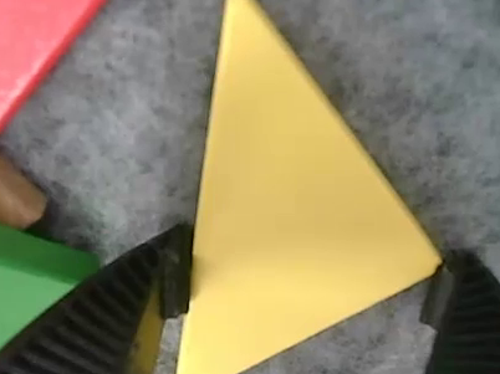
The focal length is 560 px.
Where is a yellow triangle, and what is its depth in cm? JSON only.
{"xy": [307, 237], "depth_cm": 10.8}
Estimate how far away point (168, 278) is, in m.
0.110
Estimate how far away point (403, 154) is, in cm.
10.4
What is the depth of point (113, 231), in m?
0.118
